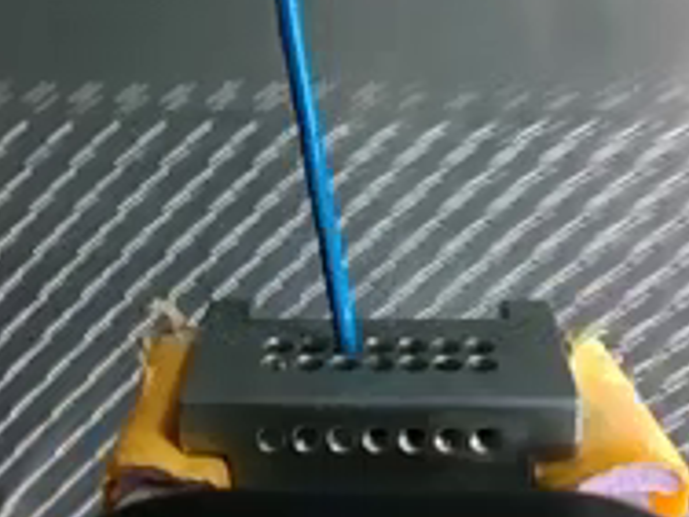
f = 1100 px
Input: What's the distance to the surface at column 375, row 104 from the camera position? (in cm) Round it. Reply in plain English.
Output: Close to 45 cm.
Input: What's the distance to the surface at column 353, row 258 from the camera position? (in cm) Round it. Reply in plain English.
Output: Close to 48 cm.
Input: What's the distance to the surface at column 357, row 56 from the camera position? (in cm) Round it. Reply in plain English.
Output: Close to 45 cm.
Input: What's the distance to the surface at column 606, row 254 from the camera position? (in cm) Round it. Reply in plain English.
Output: Close to 47 cm.
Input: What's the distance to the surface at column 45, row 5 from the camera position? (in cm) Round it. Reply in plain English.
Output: Close to 45 cm.
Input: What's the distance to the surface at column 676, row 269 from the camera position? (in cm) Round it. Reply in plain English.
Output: Close to 47 cm.
